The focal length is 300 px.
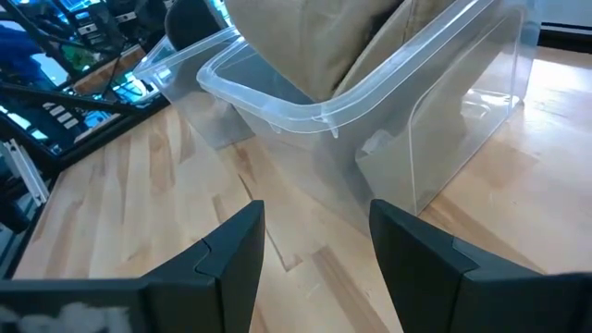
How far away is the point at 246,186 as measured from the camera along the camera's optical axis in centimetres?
36.6

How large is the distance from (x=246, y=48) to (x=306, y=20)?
2.95 inches

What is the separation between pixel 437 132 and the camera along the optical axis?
0.20m

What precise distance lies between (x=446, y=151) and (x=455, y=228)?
5.9cm

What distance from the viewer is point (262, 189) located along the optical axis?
35.2 centimetres

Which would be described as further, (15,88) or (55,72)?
(55,72)

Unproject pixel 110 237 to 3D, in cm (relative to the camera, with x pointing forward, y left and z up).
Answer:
(41.2, 25.4, -9.6)

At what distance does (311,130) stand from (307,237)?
164mm

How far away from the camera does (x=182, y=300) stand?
0.04 meters

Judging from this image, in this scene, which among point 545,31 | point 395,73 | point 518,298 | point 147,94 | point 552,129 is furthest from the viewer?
point 147,94

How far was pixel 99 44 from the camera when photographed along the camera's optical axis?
490 mm

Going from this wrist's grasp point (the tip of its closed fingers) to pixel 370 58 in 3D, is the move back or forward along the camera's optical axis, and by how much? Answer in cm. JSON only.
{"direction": "forward", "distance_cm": 7.1}

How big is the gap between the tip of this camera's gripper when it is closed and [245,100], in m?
0.10

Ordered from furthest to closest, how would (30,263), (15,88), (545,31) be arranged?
1. (15,88)
2. (30,263)
3. (545,31)

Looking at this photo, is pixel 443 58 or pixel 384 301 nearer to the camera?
pixel 443 58

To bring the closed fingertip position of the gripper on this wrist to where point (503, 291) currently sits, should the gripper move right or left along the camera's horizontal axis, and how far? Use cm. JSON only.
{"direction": "right", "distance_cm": 2.4}

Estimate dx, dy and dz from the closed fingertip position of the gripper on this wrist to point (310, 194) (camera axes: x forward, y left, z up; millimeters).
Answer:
(200, -5, -9)

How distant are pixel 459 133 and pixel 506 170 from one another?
56mm

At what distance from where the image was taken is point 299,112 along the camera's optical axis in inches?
5.50

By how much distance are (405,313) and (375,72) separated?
99mm

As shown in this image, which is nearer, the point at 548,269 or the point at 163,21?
the point at 548,269

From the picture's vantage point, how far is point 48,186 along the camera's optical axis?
2.119 feet

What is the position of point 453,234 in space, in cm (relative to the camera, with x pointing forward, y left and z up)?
(22.4, -11.9, -5.0)

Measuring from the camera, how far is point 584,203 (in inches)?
7.97

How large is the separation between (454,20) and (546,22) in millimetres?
298

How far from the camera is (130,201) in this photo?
1.505ft

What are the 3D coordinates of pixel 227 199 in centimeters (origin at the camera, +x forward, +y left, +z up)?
(36.5, 8.2, -3.8)
